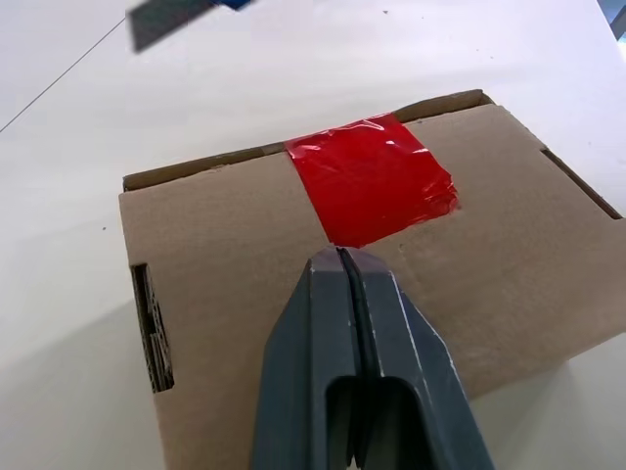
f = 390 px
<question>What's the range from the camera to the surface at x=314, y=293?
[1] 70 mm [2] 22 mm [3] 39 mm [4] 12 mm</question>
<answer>1</answer>
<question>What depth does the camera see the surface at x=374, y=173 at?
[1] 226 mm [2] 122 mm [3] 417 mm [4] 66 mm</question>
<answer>2</answer>
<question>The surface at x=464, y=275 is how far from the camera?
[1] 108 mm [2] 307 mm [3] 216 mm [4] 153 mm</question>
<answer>1</answer>
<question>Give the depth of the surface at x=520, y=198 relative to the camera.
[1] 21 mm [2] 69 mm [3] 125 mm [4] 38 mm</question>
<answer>3</answer>
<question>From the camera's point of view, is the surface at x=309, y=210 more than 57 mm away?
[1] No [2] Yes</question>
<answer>2</answer>
